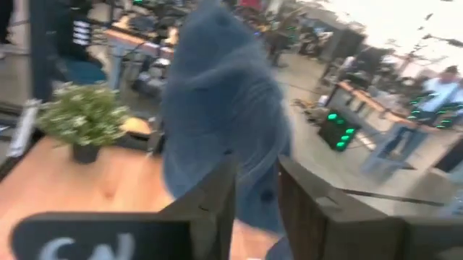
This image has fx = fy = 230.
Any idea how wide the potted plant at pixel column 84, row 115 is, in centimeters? I'd estimate 17.6 centimeters.
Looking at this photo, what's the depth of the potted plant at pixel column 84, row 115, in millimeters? It's roughly 537 millimeters from the lens.
